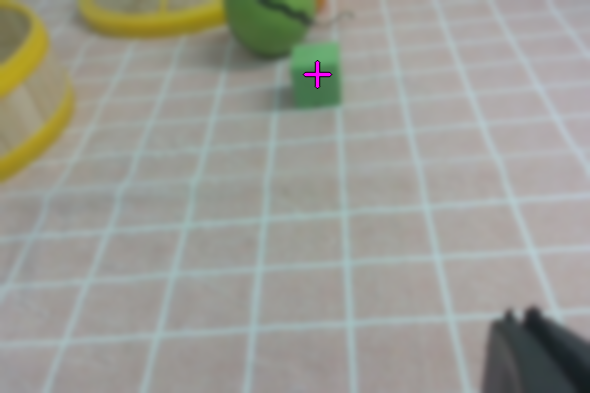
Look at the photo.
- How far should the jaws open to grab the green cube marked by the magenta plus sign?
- 0.035 m
